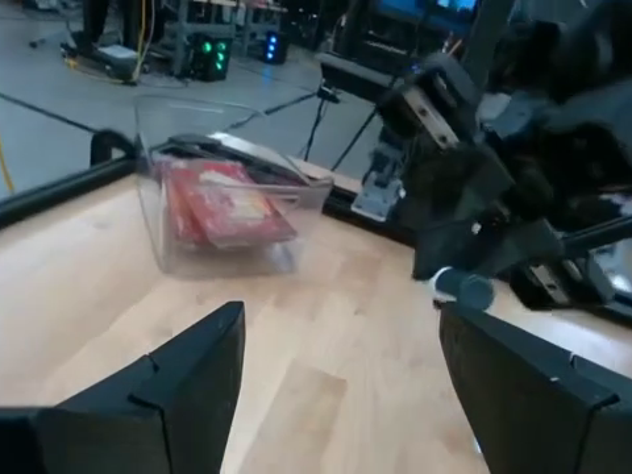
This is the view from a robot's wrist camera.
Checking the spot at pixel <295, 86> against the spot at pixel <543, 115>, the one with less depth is the spot at pixel <543, 115>.
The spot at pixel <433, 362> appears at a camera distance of 39.3 centimetres.
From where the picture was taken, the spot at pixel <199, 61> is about 466.4 centimetres away.
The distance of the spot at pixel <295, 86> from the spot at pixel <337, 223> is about 483.0 centimetres.
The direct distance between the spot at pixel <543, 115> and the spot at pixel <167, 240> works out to 32.9 centimetres.
